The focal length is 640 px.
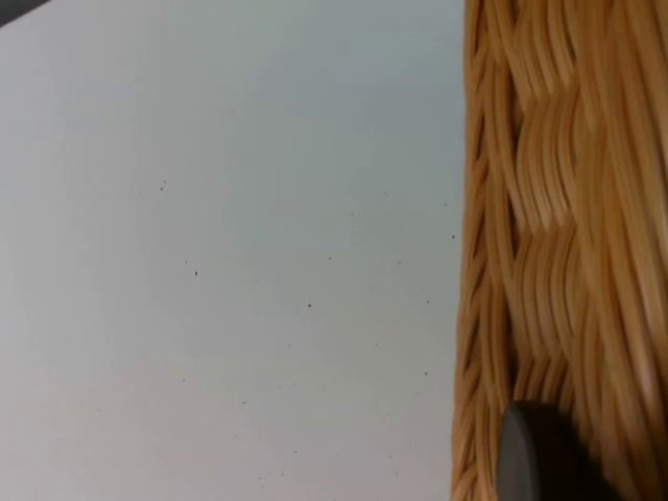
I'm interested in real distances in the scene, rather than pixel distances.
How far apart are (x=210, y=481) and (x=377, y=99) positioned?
184mm

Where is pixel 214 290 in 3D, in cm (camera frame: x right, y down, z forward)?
(-5.3, 1.2, 27.2)

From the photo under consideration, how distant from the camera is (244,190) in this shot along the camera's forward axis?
28.3cm

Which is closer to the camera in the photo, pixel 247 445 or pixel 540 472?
pixel 540 472

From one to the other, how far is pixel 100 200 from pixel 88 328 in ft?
0.176

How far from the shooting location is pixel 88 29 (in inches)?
11.17

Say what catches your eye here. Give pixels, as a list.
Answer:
- woven wall [564, 209]

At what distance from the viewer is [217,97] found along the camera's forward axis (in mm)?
288

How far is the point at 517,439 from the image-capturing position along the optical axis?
108 mm

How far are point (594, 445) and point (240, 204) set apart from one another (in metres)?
0.210

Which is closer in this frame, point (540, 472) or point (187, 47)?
point (540, 472)

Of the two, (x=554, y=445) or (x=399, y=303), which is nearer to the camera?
(x=554, y=445)

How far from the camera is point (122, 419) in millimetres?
257

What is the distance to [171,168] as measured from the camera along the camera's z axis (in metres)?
0.279

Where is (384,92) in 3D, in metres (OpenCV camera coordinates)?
(0.022, -0.080, 0.303)

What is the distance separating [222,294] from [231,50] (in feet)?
0.369

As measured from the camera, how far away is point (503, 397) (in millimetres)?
125

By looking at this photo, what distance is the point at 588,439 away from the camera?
96 millimetres
